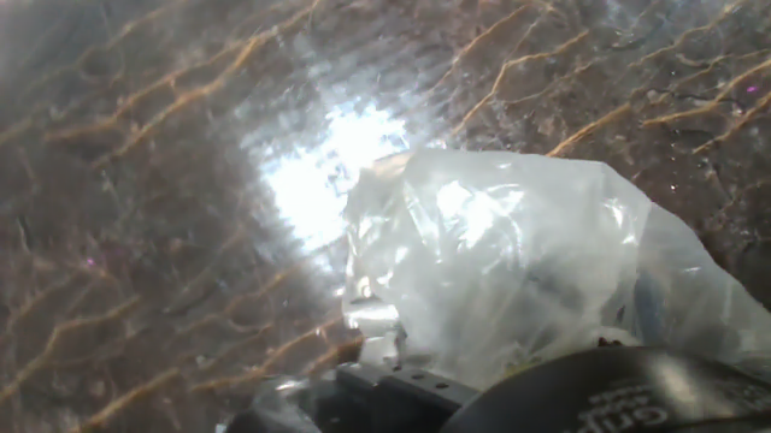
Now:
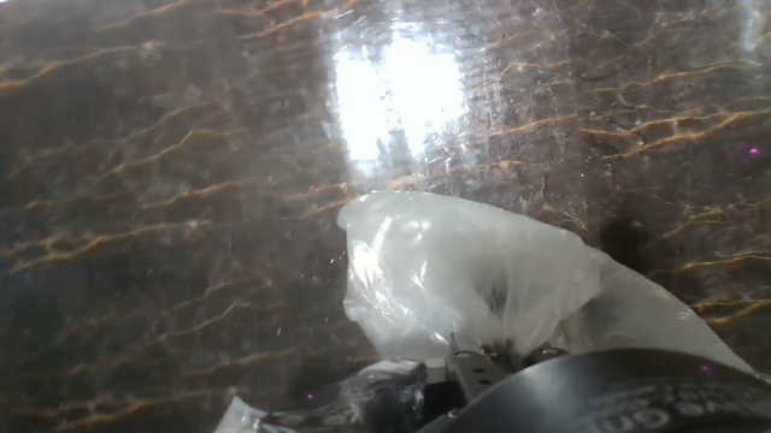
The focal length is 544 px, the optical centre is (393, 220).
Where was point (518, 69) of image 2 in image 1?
[518, 68]
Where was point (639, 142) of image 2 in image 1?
[735, 111]
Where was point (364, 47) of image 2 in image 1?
[279, 117]
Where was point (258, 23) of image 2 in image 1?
[108, 138]
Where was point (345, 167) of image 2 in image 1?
[312, 305]
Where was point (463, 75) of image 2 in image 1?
[440, 106]
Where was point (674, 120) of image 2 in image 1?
[770, 63]
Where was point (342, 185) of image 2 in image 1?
[318, 334]
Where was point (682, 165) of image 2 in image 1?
out of view
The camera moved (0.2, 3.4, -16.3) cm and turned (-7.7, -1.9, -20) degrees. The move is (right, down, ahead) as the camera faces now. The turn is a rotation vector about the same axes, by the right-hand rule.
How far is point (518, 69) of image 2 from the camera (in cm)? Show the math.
Match in image 1: (518, 68)
Lens distortion: small
Corrected for the turn = (518, 68) rotated by (7.7, 1.9, 20) degrees = (603, 44)
Parallax in x = 603 - 518 = 85 px
Pixels from centre = 603 - 393 = 210 px
Depth = (focal length * move right - pixels from centre * move ahead) / parallax = (544 * 0.2 - 210 * (-16.3)) / 85 = (108.8 - (-3423)) / 85 = 3531.8 / 85 = 41.6 cm
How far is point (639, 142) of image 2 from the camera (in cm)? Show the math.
Match in image 1: (735, 111)
Lens distortion: small
Corrected for the turn = (735, 111) rotated by (7.7, 1.9, 20) degrees = (799, 165)
Parallax in x = 799 - 639 = 160 px
Pixels from centre = 799 - 393 = 406 px
Depth = (focal length * move right - pixels from centre * move ahead) / parallax = (544 * 0.2 - 406 * (-16.3)) / 160 = (108.8 - (-6617.8)) / 160 = 6726.6 / 160 = 42.0 cm
